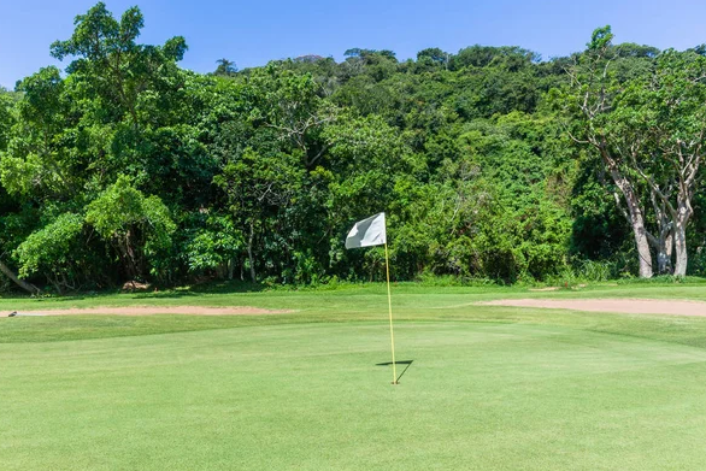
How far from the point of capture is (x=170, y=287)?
29.4 metres

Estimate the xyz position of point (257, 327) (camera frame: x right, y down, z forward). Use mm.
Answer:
(-2619, 2505, 14200)

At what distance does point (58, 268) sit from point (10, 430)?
2593 cm

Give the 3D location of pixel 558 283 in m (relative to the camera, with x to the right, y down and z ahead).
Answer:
(11.00, 2.58, 27.78)

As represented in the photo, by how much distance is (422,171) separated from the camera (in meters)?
45.5

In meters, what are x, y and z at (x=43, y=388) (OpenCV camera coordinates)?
(-4.29, 2.12, 7.20)

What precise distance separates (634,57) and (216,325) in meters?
80.7

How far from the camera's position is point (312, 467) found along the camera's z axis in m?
4.47

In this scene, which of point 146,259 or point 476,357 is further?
point 146,259

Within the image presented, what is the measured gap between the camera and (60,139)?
26.7m

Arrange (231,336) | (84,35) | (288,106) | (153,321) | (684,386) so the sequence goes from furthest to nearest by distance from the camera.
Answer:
(288,106), (84,35), (153,321), (231,336), (684,386)

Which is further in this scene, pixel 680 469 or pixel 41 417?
pixel 41 417

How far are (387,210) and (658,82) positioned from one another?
52.3 ft

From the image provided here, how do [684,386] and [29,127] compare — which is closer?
[684,386]

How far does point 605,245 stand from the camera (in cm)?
3456

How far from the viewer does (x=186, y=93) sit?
91.1ft

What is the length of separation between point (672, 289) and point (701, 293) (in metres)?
1.59

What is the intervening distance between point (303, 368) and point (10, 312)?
15729 mm

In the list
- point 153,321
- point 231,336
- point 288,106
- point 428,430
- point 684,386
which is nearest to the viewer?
point 428,430

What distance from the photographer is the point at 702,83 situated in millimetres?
26523

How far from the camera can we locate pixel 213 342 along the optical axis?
448 inches

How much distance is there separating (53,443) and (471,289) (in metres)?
23.1

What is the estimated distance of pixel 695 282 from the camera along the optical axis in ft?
85.2
